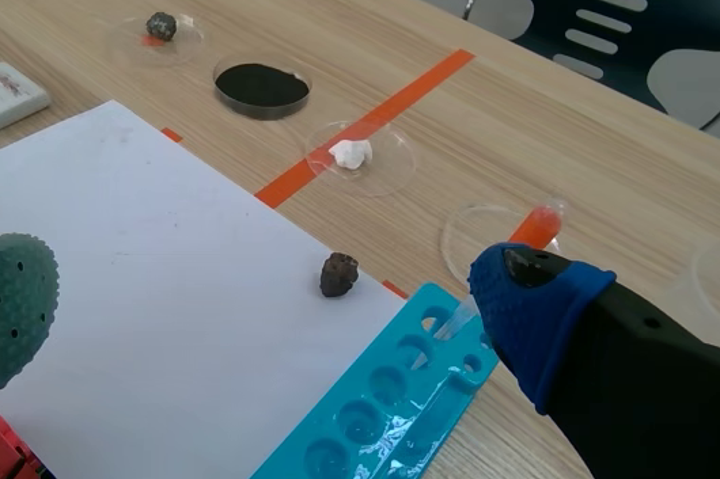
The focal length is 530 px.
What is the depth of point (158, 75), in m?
0.475
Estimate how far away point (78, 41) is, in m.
0.494
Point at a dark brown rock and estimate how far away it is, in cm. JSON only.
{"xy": [338, 277], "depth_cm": 33.6}
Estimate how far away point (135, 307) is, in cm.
32.5
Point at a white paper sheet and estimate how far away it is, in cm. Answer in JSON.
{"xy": [196, 342], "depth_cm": 31.5}
